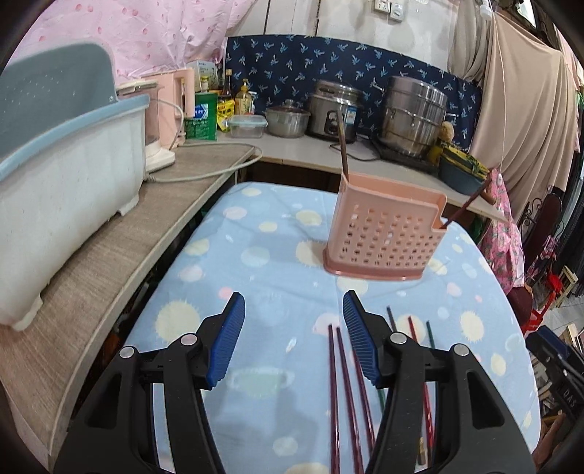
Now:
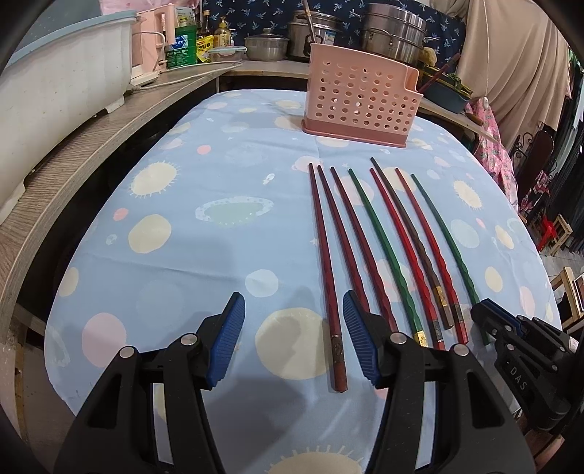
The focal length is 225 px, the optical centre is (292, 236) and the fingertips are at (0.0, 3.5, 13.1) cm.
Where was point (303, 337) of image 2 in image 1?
out of view
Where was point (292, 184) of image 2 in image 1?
[312, 352]
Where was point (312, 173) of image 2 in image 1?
[331, 338]
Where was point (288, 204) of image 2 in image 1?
[308, 376]
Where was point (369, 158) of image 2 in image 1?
[386, 308]
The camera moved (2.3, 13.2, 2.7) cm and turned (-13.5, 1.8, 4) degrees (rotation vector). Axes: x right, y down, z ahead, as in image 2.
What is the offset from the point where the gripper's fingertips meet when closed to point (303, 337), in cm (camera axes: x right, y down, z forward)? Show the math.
In image 1: out of view, so can't triangulate
Depth ≈ 14.1 cm
Right of the camera ≈ 0.7 cm
Down from the camera ≈ 6.8 cm
Offset = (right, down, depth) - fingertips = (0.7, 6.8, 14.1) - (0.0, 3.5, 13.1) = (0.7, 3.3, 1.0) cm
Would the fingertips close on that exact spot? no
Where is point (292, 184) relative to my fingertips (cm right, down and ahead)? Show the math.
In image 1: (312, 352)
Lens distortion: too large to triangulate
Depth ≈ 24.0 cm
Right of the camera = (x - centre x) * depth / focal length = (292 - 292) * 24.0 / 225 = 0.0 cm
Down from the camera = (y - centre y) * depth / focal length = (184 - 236) * 24.0 / 225 = -5.5 cm
Offset = (right, down, depth) - fingertips = (0.0, -5.5, 24.0) - (0.0, 3.5, 13.1) = (0.0, -9.0, 10.9) cm
Would the fingertips close on that exact spot? no
